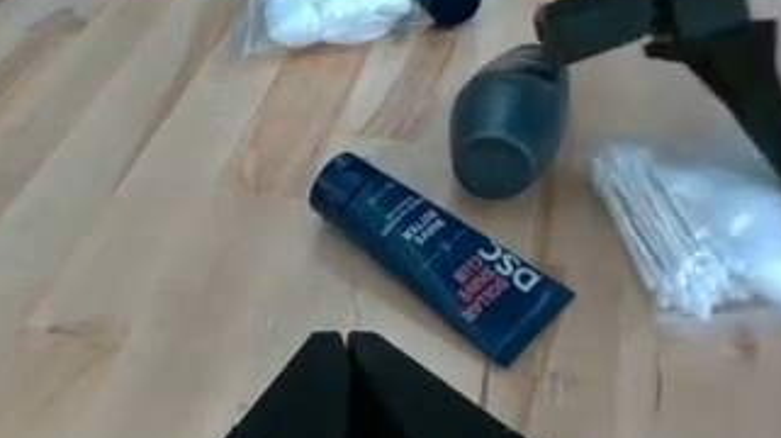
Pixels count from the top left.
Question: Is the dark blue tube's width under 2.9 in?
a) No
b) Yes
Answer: b) Yes

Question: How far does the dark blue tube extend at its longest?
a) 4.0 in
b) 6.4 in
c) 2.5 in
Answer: a) 4.0 in

